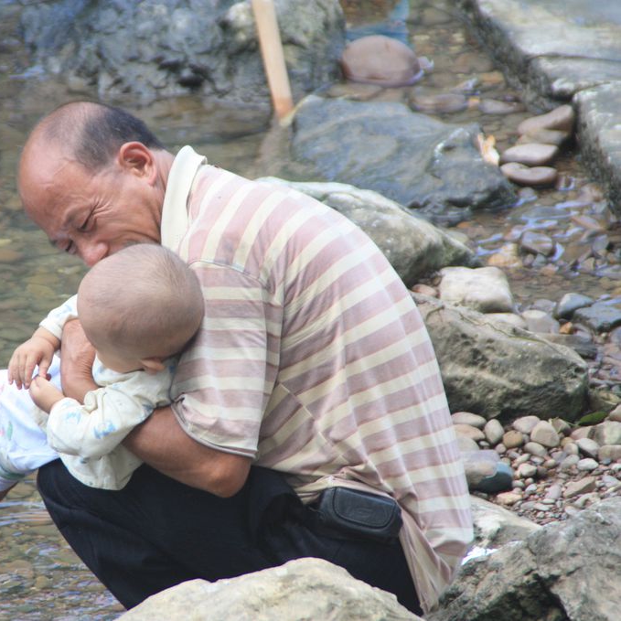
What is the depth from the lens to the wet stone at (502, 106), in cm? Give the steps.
Edges: (478, 105), (520, 110)
True span parallel to the image plane ≈ 23.3 cm
Span in pixels = sqrt((520 - 478)^2 + (110 - 105)^2) = 42 px
Focal length ≈ 2180 px
Distance from the camera = focal length * true span / span in pixels = 2180 * 23.3 / 42 = 1209.4 cm
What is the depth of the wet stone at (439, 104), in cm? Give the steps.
Edges: (410, 103), (468, 103)
True span parallel to the image plane ≈ 33.5 cm
Span in pixels = 468 - 410 = 58 px
Distance from the camera = focal length * true span / span in pixels = 2180 * 33.5 / 58 = 1259.1 cm
